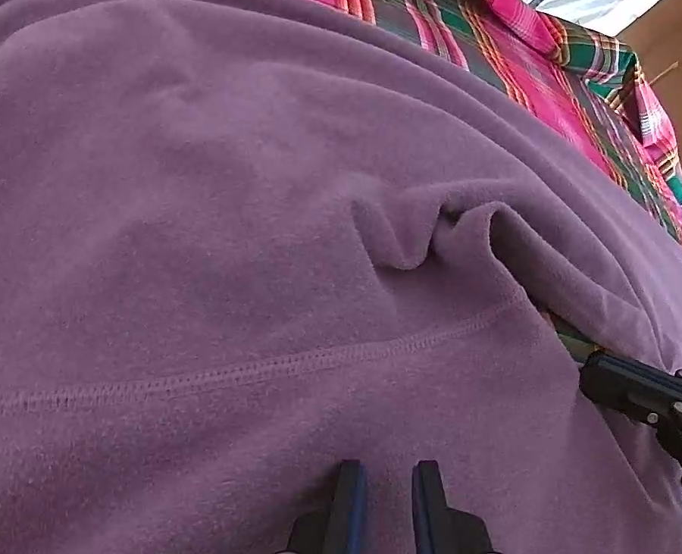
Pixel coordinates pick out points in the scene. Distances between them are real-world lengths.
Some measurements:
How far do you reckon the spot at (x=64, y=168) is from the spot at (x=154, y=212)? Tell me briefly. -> Roughly 0.034 meters.
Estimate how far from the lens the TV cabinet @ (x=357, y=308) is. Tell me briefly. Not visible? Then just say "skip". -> skip
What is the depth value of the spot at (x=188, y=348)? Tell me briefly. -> That's 0.113 meters.
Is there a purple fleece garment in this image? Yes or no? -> yes
